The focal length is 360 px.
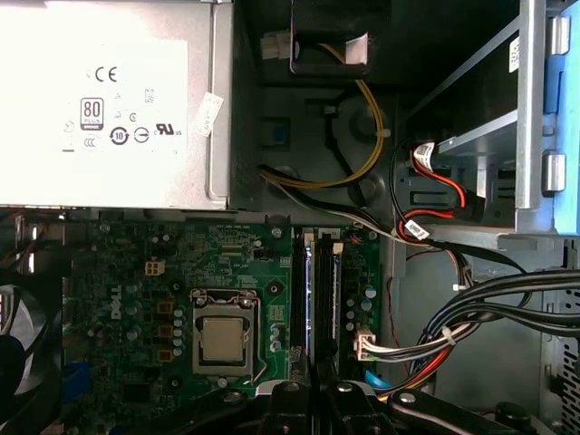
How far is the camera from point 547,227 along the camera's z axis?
0.423 feet

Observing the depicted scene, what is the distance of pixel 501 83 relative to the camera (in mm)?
150

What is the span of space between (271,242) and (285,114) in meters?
0.10

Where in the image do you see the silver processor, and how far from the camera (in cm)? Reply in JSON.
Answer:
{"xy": [225, 339], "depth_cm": 27.0}

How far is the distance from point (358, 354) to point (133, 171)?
196 millimetres

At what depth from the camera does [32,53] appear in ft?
0.43

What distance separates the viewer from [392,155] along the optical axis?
276 mm

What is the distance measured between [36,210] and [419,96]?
0.28 m

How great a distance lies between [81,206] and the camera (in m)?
0.13

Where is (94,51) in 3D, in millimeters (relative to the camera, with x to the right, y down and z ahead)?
(-71, -63, 131)

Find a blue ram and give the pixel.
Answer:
(310, 304)

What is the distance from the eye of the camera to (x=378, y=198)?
285 millimetres

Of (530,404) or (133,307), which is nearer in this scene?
(133,307)

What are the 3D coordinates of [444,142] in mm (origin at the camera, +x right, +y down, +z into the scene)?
(90, -46, 206)

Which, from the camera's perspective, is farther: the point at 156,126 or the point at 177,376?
the point at 177,376

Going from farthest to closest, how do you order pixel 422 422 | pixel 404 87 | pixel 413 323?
1. pixel 413 323
2. pixel 404 87
3. pixel 422 422

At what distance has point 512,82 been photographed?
142 mm

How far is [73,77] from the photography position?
0.430 ft
